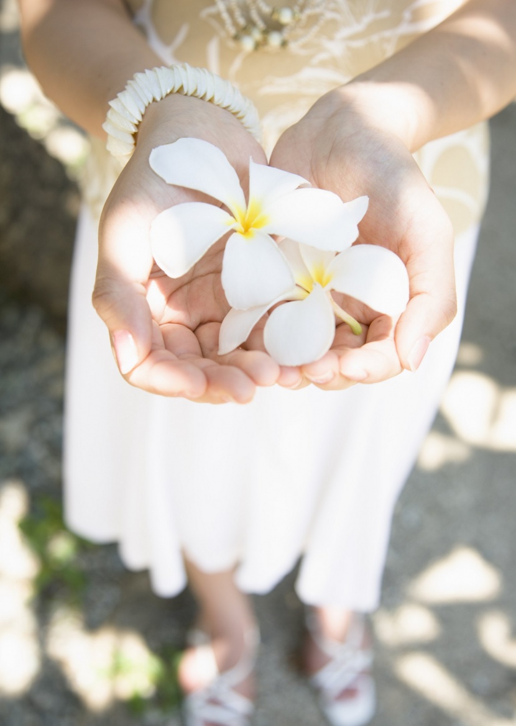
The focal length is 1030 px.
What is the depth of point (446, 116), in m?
0.52
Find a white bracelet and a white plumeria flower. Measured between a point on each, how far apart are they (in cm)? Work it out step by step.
White bracelet: pixel (162, 88), depth ≈ 50.1 cm
White plumeria flower: pixel (245, 219), depth ≈ 48.3 cm
Offset across the image ≈ 7.8 cm
Depth offset = 50.1 - 48.3 = 1.8 cm
Straight-line distance = √(offset across the image² + depth offset²) = √(7.8² + 1.8²) = 8.0 cm
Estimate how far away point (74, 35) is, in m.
0.54
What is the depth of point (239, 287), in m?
0.45
